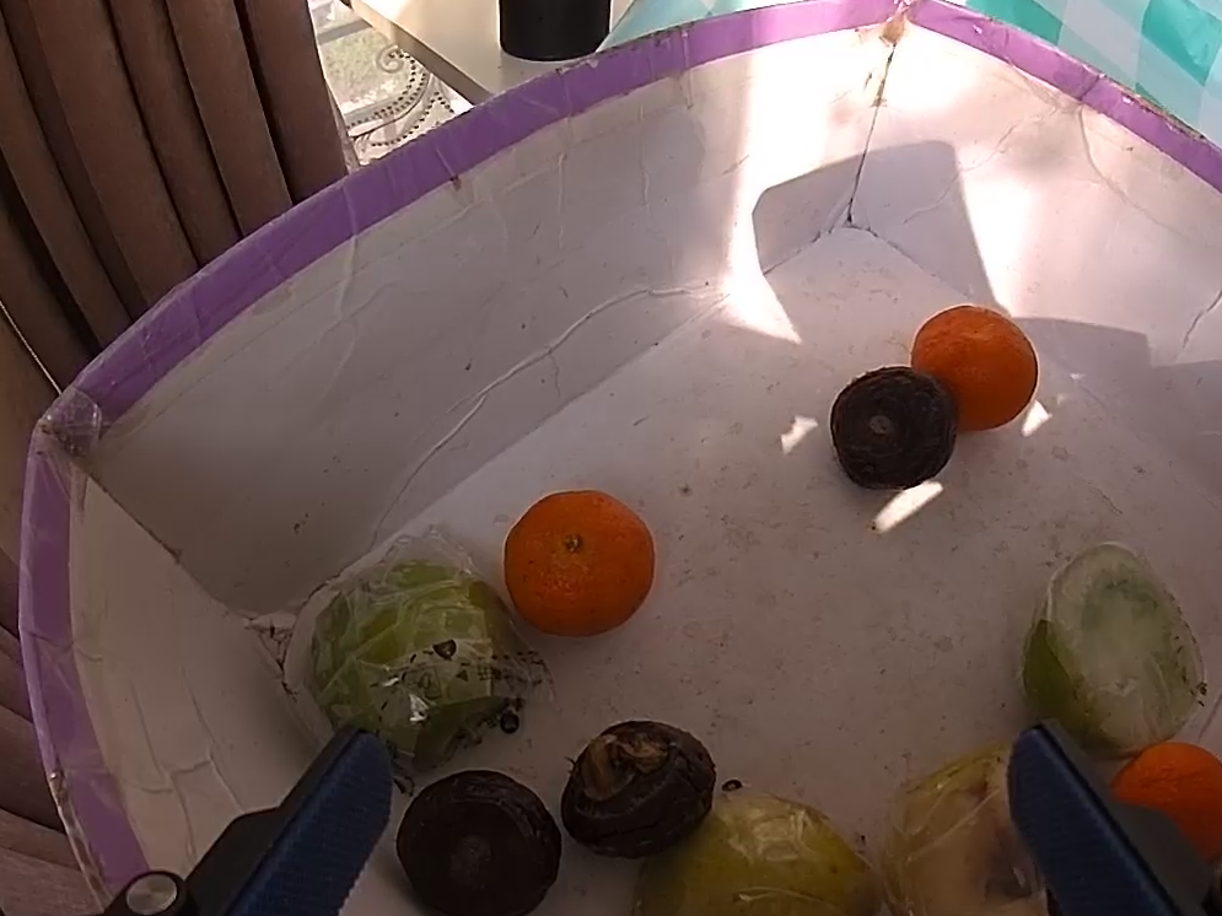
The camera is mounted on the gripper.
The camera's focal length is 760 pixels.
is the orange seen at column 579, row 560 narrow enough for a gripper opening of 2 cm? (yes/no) No.
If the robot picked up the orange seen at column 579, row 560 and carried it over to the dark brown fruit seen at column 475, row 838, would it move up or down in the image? Down.
